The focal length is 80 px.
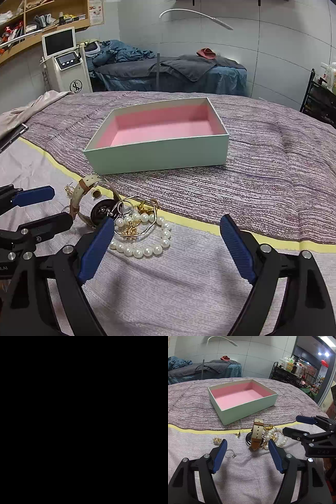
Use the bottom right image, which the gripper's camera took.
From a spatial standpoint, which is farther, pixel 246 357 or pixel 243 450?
pixel 246 357

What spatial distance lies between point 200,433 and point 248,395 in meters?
0.228

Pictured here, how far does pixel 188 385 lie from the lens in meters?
0.303

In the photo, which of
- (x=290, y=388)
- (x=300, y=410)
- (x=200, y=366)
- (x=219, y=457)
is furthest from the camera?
(x=200, y=366)

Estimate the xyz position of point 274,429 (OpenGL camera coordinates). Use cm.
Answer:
(5.7, -2.6, -19.8)

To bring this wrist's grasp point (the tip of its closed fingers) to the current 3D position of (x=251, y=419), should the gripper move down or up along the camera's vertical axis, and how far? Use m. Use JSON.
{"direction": "up", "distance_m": 0.035}

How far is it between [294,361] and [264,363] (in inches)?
21.21

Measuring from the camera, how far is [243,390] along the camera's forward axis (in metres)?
0.332

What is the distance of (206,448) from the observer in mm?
135

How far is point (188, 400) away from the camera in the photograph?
21.9cm

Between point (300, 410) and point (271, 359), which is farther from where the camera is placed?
point (271, 359)

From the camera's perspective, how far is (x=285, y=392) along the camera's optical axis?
0.389 m

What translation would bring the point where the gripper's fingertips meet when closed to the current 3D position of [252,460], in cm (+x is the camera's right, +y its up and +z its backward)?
(0.9, -4.4, -0.7)

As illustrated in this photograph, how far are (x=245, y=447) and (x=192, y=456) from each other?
112 mm

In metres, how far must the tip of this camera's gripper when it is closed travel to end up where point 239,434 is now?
0.049

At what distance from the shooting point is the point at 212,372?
66.0 cm

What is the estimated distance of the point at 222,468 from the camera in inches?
4.41

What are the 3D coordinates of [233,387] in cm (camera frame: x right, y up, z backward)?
(-7.3, 13.0, -29.3)

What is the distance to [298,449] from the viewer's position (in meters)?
0.164

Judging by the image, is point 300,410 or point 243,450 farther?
point 300,410

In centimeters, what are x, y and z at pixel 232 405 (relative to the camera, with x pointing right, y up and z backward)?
(-6.4, 4.6, -25.2)

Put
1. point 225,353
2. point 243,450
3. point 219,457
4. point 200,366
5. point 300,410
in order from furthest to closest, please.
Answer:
point 225,353, point 200,366, point 300,410, point 243,450, point 219,457

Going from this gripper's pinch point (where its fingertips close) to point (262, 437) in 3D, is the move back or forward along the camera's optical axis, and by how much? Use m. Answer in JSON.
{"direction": "forward", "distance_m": 0.036}

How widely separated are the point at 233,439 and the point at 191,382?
46.3 centimetres

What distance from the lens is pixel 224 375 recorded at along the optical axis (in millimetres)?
757

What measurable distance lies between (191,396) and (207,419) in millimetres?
158

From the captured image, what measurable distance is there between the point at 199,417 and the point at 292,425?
0.904ft
